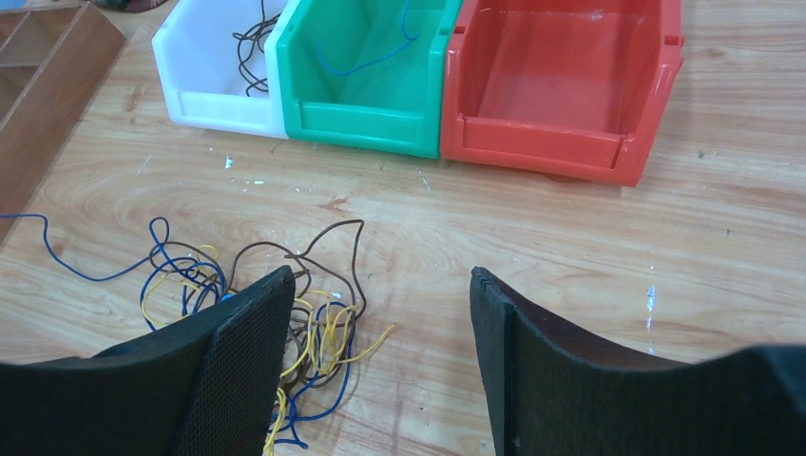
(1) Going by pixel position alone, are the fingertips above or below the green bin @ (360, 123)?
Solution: Below
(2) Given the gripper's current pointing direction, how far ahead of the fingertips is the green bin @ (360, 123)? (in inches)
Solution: 6 inches
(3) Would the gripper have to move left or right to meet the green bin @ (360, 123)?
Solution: Left
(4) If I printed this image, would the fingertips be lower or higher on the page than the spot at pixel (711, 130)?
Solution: Lower
